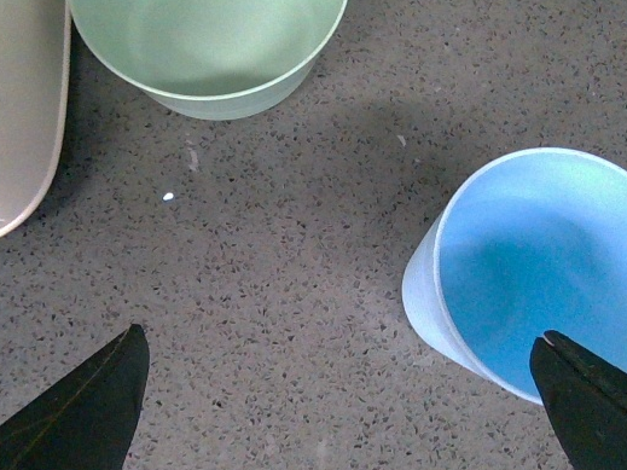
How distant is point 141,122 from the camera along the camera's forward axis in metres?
0.23

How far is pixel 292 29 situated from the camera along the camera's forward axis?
0.24 metres

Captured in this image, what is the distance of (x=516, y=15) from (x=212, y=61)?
16.5 centimetres

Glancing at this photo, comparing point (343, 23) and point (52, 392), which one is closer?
point (52, 392)

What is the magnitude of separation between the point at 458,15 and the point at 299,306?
0.18 metres

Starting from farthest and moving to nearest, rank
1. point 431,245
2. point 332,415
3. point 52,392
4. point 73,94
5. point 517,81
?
point 517,81, point 73,94, point 332,415, point 431,245, point 52,392

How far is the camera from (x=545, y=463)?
0.21 m

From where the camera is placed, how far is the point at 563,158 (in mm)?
152

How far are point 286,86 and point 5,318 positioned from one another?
6.30 inches

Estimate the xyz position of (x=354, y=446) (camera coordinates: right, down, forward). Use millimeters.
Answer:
(17, 90, 204)

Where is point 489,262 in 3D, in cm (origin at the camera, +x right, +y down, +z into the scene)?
(8.0, 1.3, 22.3)

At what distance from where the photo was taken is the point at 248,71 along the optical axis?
0.784ft

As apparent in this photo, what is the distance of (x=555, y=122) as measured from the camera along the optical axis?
0.25m

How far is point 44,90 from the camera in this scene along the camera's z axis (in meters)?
0.19

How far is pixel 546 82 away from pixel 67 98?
23.5 cm

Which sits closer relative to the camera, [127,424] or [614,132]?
[127,424]

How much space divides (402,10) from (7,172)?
0.21 m

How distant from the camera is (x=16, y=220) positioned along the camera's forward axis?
19.5 centimetres

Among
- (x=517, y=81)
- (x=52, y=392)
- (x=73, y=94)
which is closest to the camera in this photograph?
(x=52, y=392)

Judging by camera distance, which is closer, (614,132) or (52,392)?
(52,392)

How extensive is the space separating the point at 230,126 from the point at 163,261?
73 millimetres

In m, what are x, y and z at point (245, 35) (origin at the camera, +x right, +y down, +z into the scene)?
(-0.034, -0.100, 0.242)

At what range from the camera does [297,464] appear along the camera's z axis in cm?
20.0
